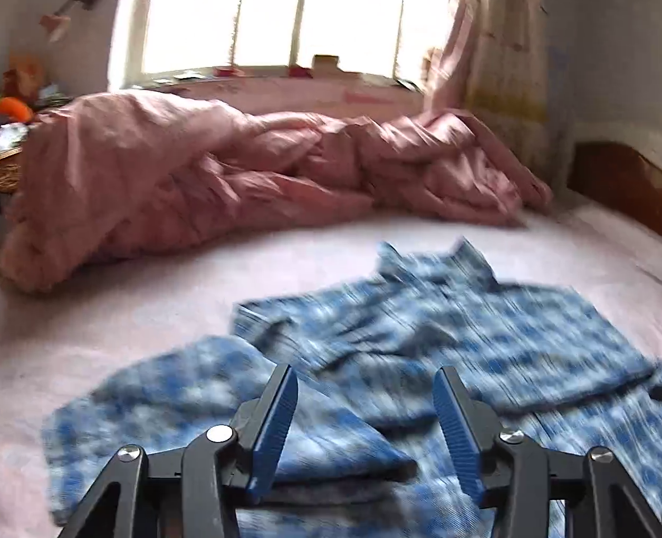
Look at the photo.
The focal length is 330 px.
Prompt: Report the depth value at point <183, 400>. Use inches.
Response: The camera is 8.9 inches from point <183, 400>.

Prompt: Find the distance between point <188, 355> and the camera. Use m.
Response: Maybe 0.265 metres.

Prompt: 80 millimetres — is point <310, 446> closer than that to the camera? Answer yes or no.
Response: no

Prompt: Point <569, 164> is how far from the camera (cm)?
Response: About 131.9 centimetres from the camera.

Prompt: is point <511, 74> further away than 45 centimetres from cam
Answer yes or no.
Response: yes

